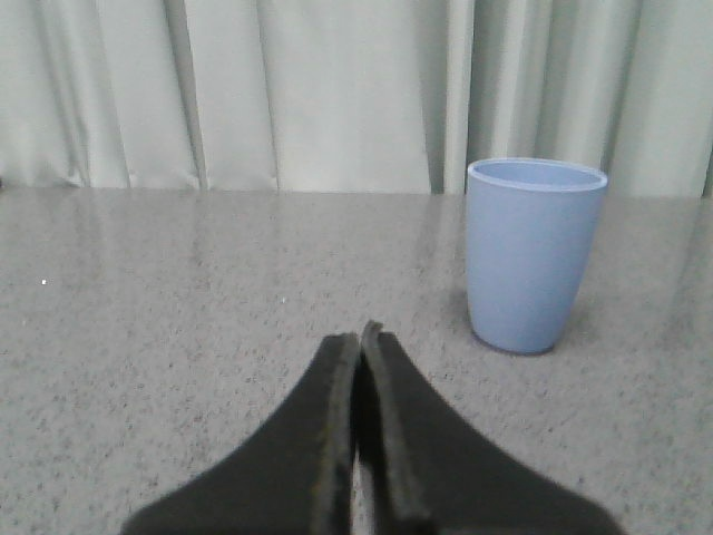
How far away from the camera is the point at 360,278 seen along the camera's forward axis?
0.443 m

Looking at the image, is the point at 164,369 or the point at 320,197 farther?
the point at 320,197

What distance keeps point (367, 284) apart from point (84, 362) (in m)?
0.203

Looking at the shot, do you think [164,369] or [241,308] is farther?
[241,308]

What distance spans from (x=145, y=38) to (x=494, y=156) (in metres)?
0.438

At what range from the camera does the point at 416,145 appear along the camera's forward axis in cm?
67.7

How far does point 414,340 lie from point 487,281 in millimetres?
62

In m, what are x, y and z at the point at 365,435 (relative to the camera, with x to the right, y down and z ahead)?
(0.002, 0.035, 0.101)

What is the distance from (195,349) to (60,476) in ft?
0.356

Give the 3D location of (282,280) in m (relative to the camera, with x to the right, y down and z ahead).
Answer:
(-0.060, 0.030, 0.434)

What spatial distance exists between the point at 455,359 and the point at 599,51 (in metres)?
0.489

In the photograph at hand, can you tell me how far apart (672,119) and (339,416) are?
74.7cm

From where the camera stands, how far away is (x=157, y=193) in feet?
2.200

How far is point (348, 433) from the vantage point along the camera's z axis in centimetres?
8.3

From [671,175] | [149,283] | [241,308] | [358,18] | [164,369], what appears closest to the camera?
[164,369]

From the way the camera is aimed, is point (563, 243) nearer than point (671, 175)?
Yes

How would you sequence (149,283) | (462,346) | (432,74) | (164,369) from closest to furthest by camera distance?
1. (164,369)
2. (462,346)
3. (149,283)
4. (432,74)

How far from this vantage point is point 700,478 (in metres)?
0.243

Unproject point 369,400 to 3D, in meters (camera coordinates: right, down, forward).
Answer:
(0.002, 0.029, 0.102)

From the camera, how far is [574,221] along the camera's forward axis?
0.296 meters

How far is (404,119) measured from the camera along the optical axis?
0.661 m

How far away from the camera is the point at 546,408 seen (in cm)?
28.7

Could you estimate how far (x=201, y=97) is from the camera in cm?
63.9
